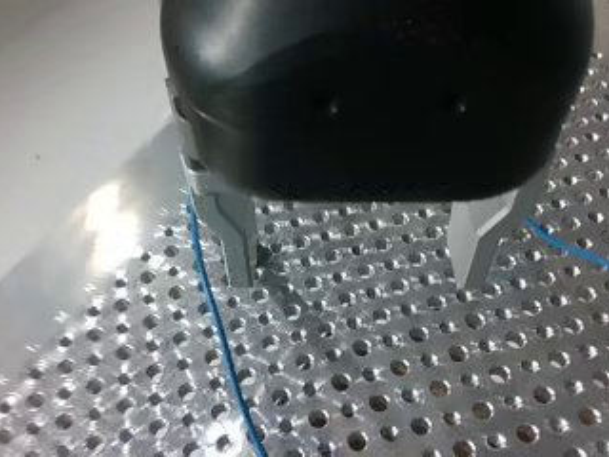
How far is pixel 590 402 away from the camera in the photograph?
25.0cm

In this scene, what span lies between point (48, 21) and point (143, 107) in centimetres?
15.1

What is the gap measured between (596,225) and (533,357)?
3.49 inches

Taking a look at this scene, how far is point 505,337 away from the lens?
10.71 inches

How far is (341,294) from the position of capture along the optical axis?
29.5 centimetres

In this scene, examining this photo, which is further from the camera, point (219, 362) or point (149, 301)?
point (149, 301)

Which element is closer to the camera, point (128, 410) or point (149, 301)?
point (128, 410)

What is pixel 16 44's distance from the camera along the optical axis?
471mm

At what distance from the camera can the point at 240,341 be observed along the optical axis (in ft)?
0.928

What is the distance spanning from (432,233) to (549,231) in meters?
0.061

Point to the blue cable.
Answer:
[221, 334]

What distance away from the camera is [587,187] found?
12.72 inches

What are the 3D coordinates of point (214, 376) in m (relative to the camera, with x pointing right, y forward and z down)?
(-0.043, 0.274, 0.070)

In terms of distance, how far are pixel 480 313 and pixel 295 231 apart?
107 mm

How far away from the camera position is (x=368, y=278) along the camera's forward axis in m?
0.298

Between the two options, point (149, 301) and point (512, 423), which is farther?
point (149, 301)

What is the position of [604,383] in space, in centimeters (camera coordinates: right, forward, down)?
(13.3, 25.5, 6.9)

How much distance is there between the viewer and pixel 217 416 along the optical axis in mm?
262
